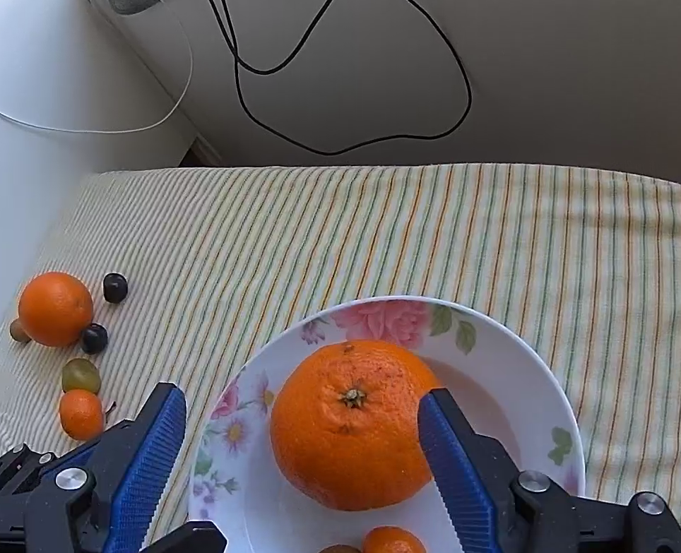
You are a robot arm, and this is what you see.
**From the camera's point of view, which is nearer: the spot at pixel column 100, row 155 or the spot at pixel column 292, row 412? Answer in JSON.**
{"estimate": "spot at pixel column 292, row 412"}

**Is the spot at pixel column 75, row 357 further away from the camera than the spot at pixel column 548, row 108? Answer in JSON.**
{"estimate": false}

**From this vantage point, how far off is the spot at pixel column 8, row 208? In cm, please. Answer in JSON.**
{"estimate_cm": 39.7}

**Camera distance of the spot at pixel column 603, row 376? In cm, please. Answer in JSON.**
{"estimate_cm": 17.9}

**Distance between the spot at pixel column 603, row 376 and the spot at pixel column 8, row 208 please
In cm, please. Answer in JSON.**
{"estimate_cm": 57.3}

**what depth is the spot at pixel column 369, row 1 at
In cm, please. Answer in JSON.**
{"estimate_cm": 35.7}

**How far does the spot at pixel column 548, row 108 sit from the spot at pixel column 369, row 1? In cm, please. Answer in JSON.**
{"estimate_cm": 21.1}

